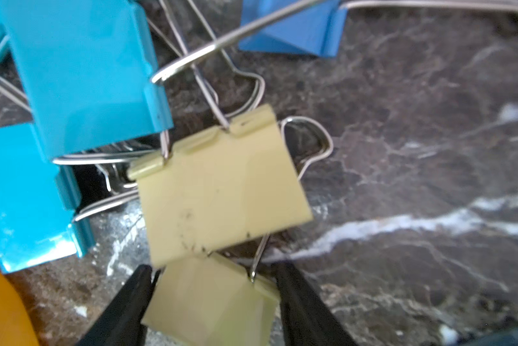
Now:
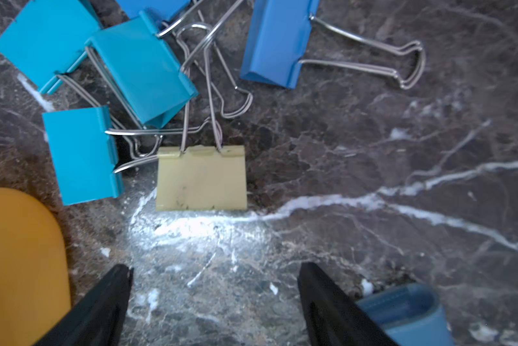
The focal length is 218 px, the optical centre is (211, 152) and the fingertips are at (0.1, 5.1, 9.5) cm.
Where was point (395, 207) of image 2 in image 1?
[499, 227]
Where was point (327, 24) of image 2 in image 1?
out of view
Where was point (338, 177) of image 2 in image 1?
[406, 190]
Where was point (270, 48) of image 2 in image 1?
out of view
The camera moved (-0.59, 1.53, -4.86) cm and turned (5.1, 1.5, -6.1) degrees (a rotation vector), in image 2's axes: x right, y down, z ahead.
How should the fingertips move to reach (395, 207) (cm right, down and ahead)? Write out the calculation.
Same point in image 1: (499, 227)
Lens distortion: small
Corrected for the turn = (499, 227) rotated by (-5.1, -1.5, 6.1) degrees = (485, 277)
Disparity in x = 485 - 395 = 90 px
Pixels from centre = 485 - 211 = 274 px
Depth = (focal length * move right - pixels from centre * move ahead) / disparity = (218 * (-0.59) - 274 * (-4.86)) / 90 = (-128.62 - (-1331.64)) / 90 = 1203.02 / 90 = 13.4 cm
Right of the camera ~ 11.4 cm
Down from the camera ~ 3.1 cm
Offset = (right, down, depth) - fingertips = (11.4, 3.1, 13.4) - (0.1, 5.1, 9.5) = (11.3, -2.0, 3.9) cm
Between the fingers? no
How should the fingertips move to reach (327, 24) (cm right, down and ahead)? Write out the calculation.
Same point in image 1: out of view, so can't triangulate
Depth ~ 12.0 cm
Right of the camera ~ 6.5 cm
Down from the camera ~ -6.6 cm
Offset = (right, down, depth) - fingertips = (6.5, -6.6, 12.0) - (0.1, 5.1, 9.5) = (6.4, -11.7, 2.5) cm
Between the fingers? no
